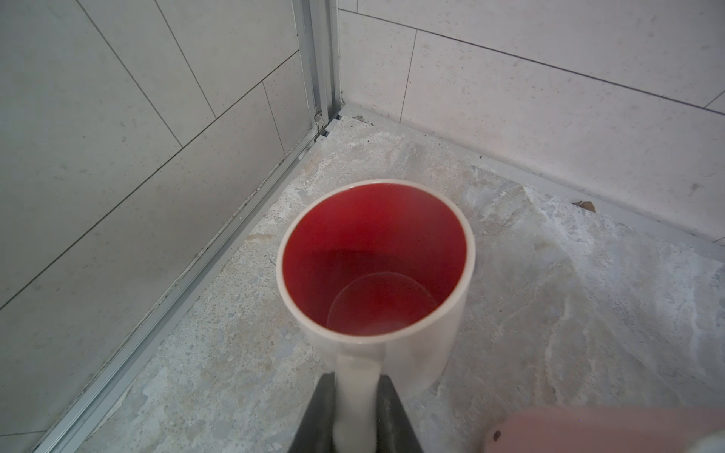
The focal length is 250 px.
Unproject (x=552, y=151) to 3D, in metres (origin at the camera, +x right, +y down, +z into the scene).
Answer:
(0.193, -0.080, 0.240)

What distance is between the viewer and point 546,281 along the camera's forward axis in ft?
0.631

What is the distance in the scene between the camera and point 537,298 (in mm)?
186

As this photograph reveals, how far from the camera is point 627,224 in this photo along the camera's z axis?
0.225 meters

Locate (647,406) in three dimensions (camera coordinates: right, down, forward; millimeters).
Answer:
(184, 94, 156)

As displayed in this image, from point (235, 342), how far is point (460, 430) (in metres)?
0.155

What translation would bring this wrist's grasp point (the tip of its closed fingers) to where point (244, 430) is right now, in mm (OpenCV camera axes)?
(-64, 57, 61)

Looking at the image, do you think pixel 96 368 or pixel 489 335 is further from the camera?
pixel 96 368

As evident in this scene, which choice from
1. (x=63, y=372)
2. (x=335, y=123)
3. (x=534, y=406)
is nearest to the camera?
(x=534, y=406)

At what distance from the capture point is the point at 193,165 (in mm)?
215

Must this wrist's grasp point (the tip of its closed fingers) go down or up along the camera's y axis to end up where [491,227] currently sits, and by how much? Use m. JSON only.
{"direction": "up", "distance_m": 0.062}

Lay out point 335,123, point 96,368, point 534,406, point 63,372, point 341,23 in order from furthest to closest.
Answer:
point 335,123 > point 341,23 > point 96,368 > point 63,372 > point 534,406

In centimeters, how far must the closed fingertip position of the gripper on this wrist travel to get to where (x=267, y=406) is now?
9.5

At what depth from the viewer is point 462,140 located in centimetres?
27.8

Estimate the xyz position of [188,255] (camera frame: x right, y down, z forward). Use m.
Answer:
(-0.156, 0.012, 0.246)

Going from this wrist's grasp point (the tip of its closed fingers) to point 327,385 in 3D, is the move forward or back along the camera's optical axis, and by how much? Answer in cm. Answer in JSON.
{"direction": "back", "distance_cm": 1.8}

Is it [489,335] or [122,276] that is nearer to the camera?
[489,335]

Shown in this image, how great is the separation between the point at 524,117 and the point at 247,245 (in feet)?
0.885

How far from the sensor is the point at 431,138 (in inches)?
11.17

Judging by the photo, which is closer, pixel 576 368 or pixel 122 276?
pixel 576 368

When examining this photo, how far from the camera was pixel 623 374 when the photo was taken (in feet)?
0.537

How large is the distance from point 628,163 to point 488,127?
0.115m

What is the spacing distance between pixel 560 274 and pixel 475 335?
0.283 ft

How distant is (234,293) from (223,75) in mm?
166

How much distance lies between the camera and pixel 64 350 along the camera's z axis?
7.19 inches

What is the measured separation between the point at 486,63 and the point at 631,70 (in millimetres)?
94

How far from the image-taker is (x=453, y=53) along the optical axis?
224 millimetres
